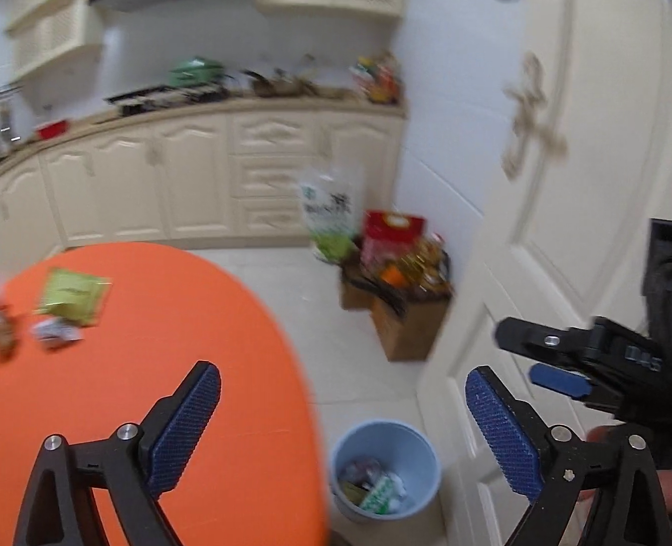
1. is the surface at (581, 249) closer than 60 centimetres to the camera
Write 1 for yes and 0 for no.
1
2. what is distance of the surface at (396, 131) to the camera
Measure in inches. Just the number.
53.8
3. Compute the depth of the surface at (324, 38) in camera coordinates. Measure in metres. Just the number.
1.435
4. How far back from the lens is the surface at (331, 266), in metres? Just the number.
1.546
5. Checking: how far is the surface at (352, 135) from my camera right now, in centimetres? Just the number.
136.4
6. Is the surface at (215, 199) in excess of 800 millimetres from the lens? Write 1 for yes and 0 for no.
1
